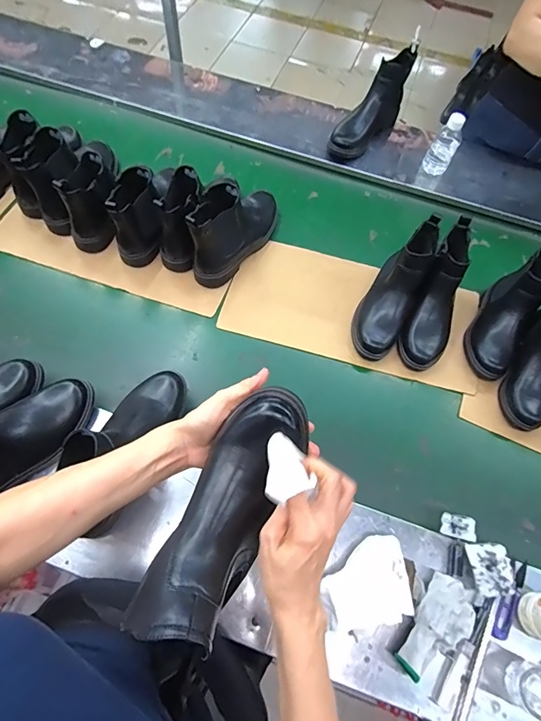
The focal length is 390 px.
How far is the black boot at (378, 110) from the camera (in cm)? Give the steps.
Opposite edges: (417, 45), (335, 161)
Real size ≈ 35.0 cm
Apparent size = sqrt((417 - 335)^2 + (161 - 45)^2) = 142 px
Distance from the camera = focal length * real size / apparent size = 390 * 35.0 / 142 = 96.1 cm
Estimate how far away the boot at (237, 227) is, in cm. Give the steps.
Opposite edges: (221, 179), (221, 286)
Real size ≈ 22.0 cm
Apparent size = 286 - 179 = 107 px
Distance from the camera = focal length * real size / apparent size = 390 * 22.0 / 107 = 80.2 cm
